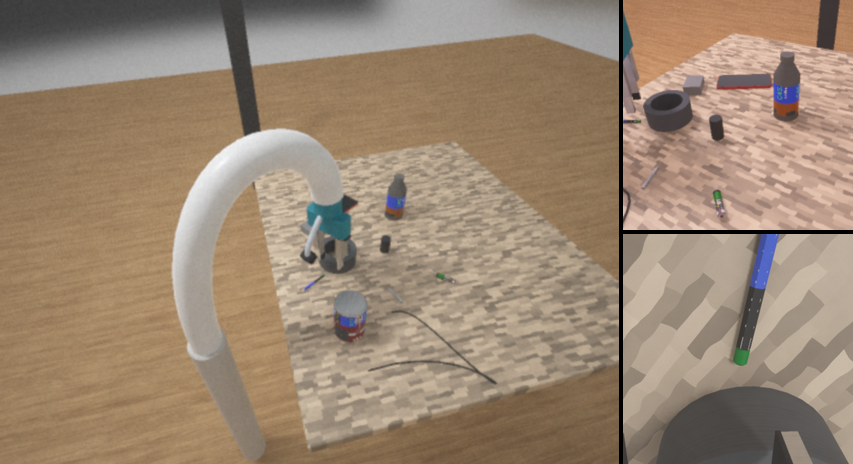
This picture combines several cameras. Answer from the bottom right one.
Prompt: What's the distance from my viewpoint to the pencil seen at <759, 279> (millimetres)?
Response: 134 millimetres.

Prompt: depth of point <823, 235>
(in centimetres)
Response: 13.6 centimetres.

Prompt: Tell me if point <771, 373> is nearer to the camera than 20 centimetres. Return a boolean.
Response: True

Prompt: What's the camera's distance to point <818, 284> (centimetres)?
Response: 14.5 centimetres.

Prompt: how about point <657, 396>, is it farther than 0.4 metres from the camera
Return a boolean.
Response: False

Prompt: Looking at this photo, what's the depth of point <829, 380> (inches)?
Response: 6.7 inches.

